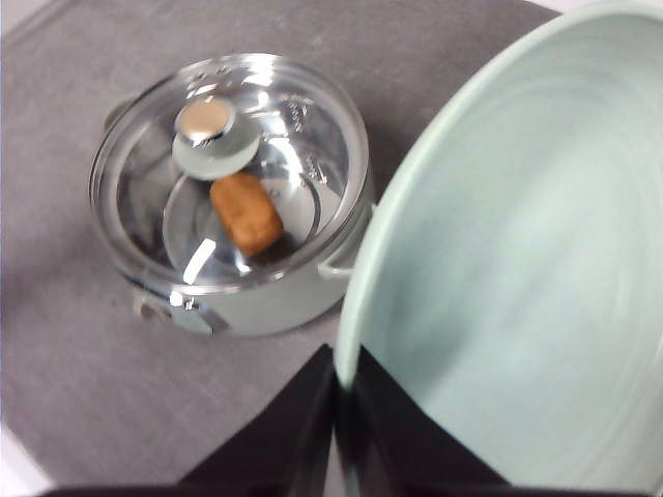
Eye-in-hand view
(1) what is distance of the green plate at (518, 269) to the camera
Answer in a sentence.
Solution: That's 17.0 centimetres.
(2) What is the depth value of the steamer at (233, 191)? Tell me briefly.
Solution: 43.2 centimetres from the camera.
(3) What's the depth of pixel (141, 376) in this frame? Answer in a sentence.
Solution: That's 46.3 centimetres.
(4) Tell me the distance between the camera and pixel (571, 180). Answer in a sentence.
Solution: The camera is 16.8 centimetres from pixel (571, 180).
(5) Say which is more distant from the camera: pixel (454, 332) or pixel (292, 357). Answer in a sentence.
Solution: Pixel (292, 357) is the more distant one.
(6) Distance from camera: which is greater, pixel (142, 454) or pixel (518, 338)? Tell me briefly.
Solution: Farther: pixel (142, 454)
